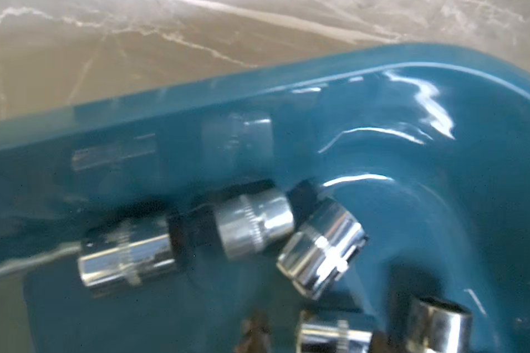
the shiny socket near <327, 241> broader than 4 centimeters
A: No B: Yes
A: No
Edge to edge, how wide is the short socket near <253, 218>?
A: 2.3 centimeters B: 1.1 centimeters
A: 2.3 centimeters
Find the distance between the shiny socket near <327, 241> and the short socket near <253, 218>.
A: 4.1 centimeters B: 2.4 centimeters
B: 2.4 centimeters
